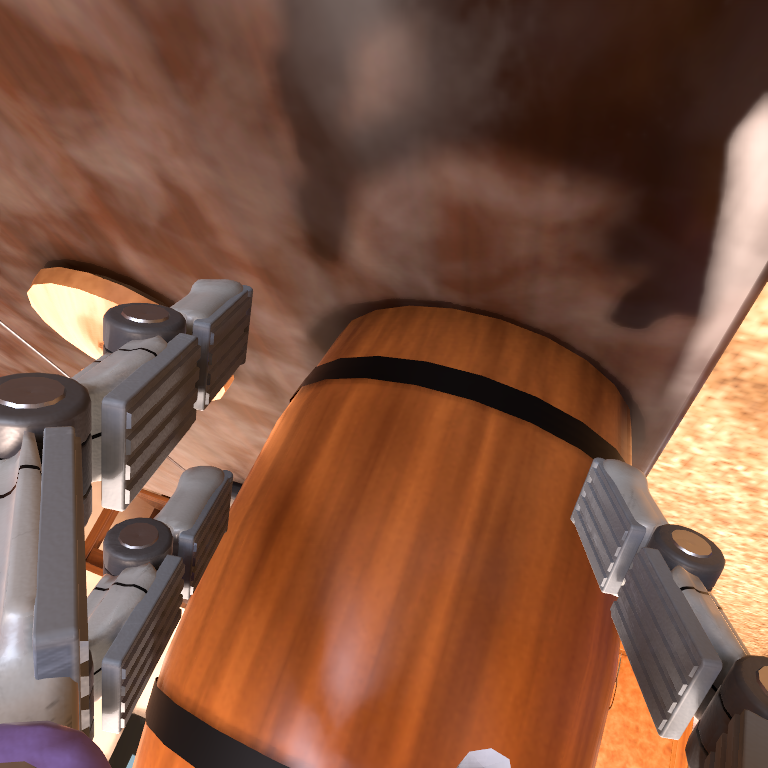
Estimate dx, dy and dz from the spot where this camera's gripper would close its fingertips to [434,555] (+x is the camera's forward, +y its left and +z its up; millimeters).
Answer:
(27, -8, -26)

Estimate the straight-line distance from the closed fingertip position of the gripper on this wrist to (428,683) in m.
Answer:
0.060

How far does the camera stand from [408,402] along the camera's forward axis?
20.6cm

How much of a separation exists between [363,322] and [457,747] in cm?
15.4

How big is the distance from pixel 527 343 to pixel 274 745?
5.93 inches

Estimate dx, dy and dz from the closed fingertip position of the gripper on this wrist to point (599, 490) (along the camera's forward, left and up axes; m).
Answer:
(0.001, -0.047, -0.003)

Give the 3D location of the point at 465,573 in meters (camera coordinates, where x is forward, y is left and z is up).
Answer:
(0.178, -0.024, -0.055)

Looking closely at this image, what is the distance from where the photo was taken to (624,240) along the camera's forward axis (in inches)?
6.76

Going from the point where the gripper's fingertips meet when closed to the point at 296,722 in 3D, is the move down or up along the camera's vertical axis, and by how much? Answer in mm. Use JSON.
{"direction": "down", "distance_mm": 67}

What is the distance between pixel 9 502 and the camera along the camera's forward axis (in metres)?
0.071

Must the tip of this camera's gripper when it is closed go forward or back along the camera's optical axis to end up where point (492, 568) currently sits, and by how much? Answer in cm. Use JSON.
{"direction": "forward", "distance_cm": 2.8}

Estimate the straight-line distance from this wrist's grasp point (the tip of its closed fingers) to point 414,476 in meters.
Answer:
0.040

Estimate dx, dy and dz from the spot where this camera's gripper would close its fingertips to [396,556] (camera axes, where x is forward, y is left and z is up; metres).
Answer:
(0.027, 0.003, -0.027)

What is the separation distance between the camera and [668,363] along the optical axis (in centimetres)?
21.4

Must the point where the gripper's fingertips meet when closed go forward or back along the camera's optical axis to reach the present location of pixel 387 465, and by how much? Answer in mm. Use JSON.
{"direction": "forward", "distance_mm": 42}

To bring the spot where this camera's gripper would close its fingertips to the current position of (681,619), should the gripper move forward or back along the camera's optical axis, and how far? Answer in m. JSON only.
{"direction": "back", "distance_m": 0.042}

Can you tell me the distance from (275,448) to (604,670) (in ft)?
0.445

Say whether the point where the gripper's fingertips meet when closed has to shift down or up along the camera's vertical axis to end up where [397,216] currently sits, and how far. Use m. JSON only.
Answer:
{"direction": "up", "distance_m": 0.078}

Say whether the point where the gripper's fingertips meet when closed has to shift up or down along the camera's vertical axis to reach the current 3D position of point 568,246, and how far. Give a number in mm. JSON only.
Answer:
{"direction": "up", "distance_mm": 65}

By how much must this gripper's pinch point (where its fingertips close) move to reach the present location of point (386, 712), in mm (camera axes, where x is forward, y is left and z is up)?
(11, 6, -64)
